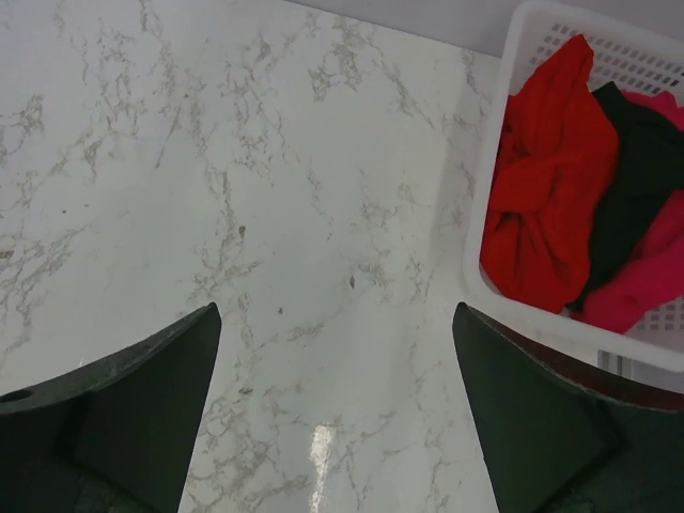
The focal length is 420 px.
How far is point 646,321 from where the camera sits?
0.43 metres

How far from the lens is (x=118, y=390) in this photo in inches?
3.25

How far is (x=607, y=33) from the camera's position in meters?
0.45

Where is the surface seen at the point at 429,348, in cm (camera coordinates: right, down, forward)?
(9.2, 9.4, 43.1)

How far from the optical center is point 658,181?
37.9cm

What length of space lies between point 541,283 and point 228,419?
0.33 metres

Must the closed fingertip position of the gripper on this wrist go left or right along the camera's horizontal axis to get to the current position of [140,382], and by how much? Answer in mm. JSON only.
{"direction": "left", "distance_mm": 42}

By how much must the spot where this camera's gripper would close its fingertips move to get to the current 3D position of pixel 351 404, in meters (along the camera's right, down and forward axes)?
(0.013, 0.123, 0.259)

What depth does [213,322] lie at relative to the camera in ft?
0.48

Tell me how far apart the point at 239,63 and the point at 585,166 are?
40.2 cm

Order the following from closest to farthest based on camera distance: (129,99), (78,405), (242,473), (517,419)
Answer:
(78,405) < (517,419) < (242,473) < (129,99)

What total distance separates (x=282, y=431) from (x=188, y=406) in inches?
11.86

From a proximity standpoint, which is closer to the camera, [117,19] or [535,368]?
[535,368]

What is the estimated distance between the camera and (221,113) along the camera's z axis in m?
0.48

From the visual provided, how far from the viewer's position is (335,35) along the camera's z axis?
0.53 meters

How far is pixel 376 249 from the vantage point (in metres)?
0.46

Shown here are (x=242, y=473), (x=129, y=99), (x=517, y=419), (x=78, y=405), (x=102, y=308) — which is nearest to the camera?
(x=78, y=405)

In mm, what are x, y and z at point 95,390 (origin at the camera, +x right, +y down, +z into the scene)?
(-46, 25, 78)

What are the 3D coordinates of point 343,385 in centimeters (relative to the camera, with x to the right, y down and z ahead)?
(0.4, 12.6, 41.3)

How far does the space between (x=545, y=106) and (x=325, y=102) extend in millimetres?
248

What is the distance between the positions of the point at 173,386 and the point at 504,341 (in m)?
0.09

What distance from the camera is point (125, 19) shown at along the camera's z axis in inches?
19.86

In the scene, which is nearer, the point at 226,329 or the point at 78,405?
the point at 78,405

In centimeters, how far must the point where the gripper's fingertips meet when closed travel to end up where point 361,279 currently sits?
29.6

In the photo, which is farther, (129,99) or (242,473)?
(129,99)

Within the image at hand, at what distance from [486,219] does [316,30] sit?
0.32 meters

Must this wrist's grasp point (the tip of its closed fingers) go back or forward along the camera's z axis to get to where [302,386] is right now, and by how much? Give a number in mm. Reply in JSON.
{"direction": "forward", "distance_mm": 260}
